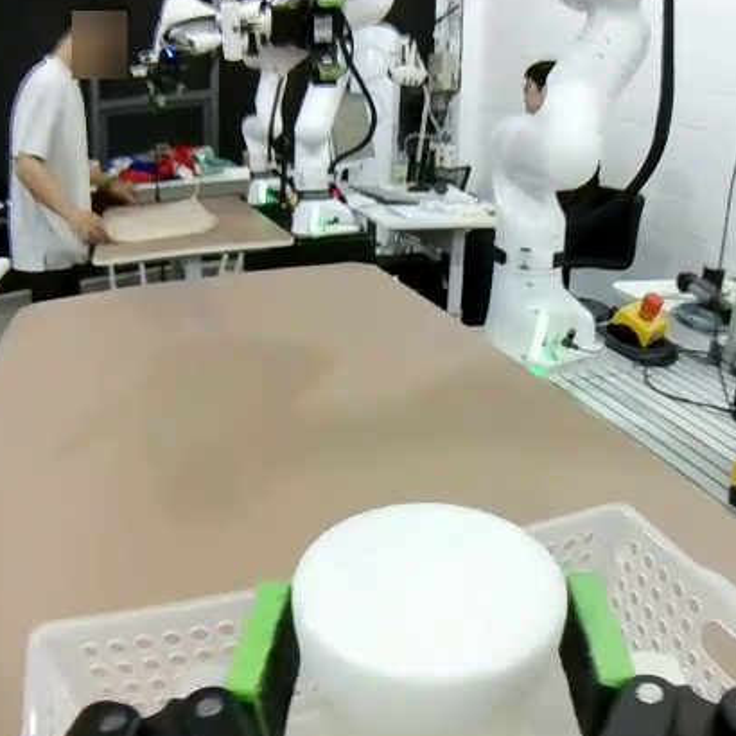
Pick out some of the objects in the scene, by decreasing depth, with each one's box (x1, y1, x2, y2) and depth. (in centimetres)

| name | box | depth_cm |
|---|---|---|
| black office chair | [433, 165, 472, 190] | 455.1 |
| beige cloth | [104, 199, 217, 242] | 207.3 |

